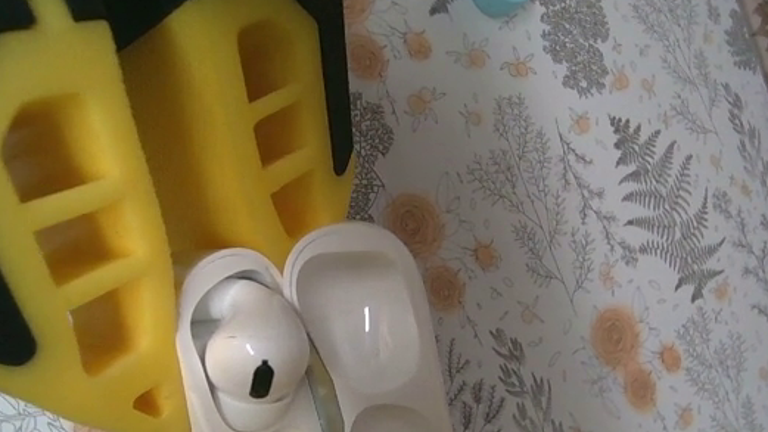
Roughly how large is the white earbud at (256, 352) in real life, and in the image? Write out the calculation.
Actual span ≈ 2.3 cm
Edge pixels: (256, 283), (256, 429)
Apparent span = 429 − 283 = 146 px
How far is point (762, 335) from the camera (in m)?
0.469
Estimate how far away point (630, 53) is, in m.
0.442
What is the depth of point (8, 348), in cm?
6.2
